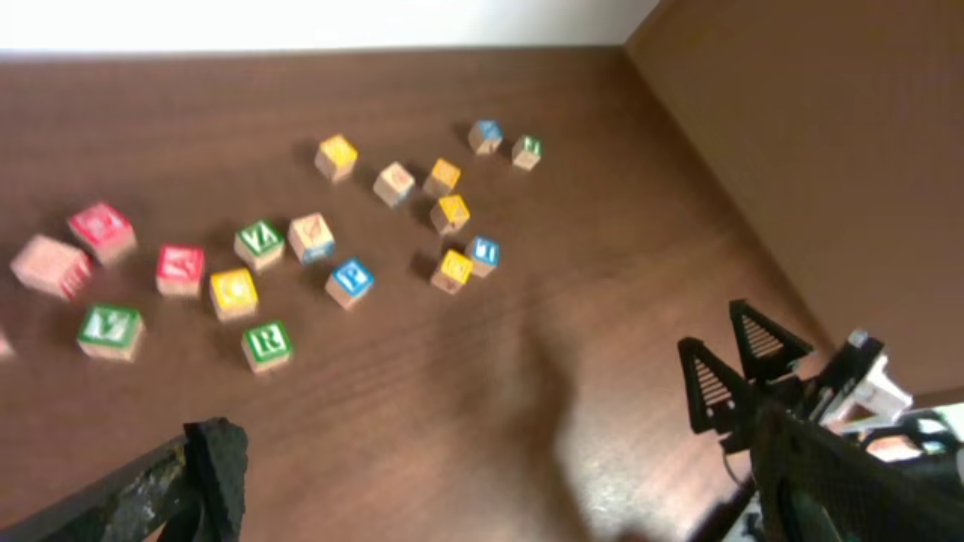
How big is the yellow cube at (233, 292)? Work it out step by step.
Physical size ≈ 3.8 cm
Endpoints: (228, 272), (239, 314)
Size in the image = sqrt((239 - 228)^2 + (314 - 272)^2) = 43 px
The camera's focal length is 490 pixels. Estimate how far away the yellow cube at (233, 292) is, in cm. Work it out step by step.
Distance = focal length * physical size / size in the image = 490 * 3.8 / 43 = 43.3 cm
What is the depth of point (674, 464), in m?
0.589
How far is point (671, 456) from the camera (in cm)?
59.3
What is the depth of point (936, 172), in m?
0.744
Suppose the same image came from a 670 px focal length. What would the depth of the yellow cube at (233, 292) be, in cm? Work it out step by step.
Distance = focal length * physical size / size in the image = 670 * 3.8 / 43 = 59.2 cm
